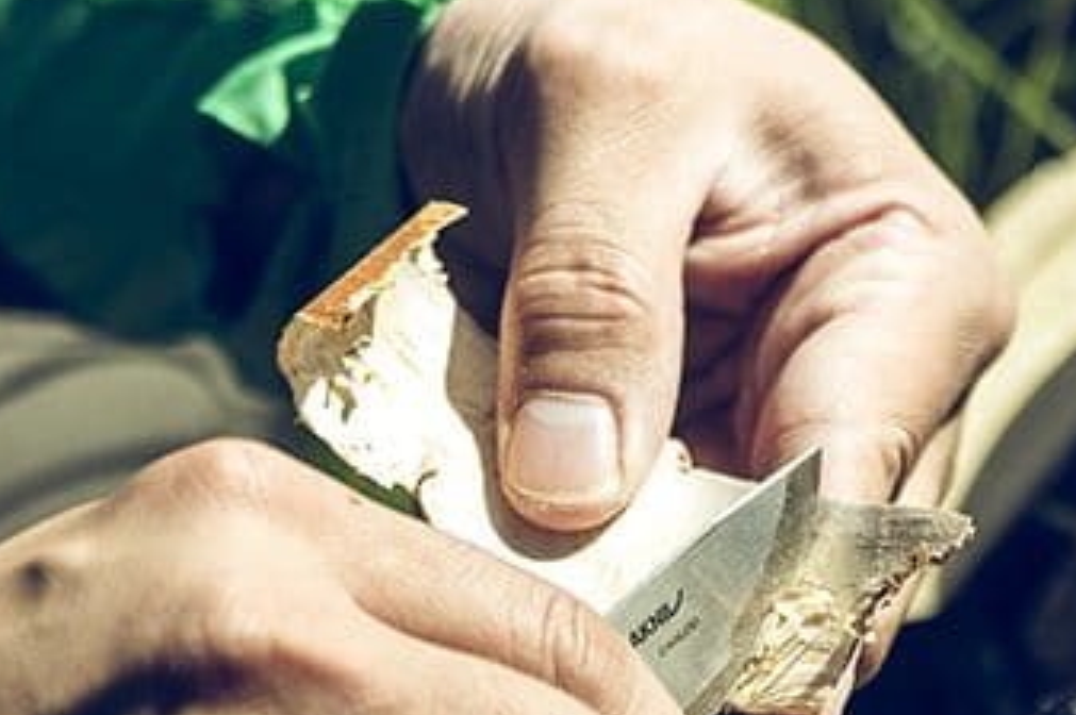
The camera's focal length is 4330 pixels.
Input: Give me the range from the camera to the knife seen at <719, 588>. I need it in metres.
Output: 0.656 m
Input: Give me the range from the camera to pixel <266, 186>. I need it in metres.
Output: 0.783 m
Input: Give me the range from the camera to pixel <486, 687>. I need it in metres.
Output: 0.594 m
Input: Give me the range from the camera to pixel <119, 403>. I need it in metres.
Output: 0.941 m
